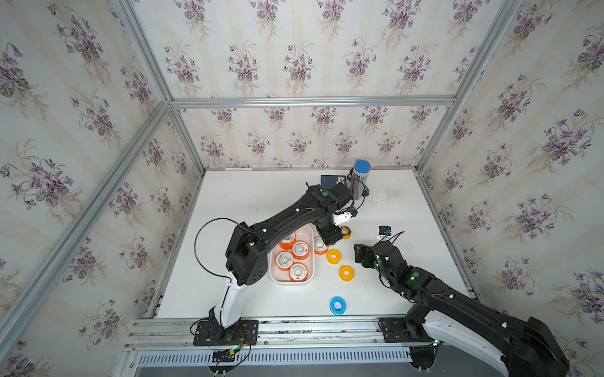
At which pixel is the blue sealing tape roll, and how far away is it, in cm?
(338, 306), 80.3 cm
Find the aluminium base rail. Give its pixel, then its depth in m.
(336, 341), 0.739 m
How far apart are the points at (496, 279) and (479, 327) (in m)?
0.468
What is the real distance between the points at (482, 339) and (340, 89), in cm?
91.7
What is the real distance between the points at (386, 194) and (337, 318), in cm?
61.6
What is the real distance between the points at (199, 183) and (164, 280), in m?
0.502
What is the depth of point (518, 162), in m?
0.753
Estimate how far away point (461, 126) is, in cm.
98.5
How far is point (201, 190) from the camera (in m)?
1.144
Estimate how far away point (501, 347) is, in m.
0.447
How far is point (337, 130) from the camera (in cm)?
111.4
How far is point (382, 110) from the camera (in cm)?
103.9
